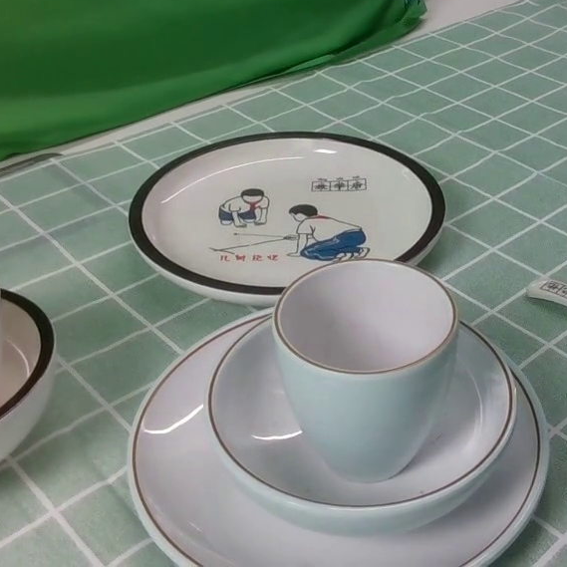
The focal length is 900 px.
Teleop here, how wide is the pale blue handleless cup so I can set the jaws in centimeters? Answer: roughly 7 centimeters
Need the closer of the pale blue handleless cup and the pale round plate located at <271, 204> to the camera. Answer: the pale blue handleless cup
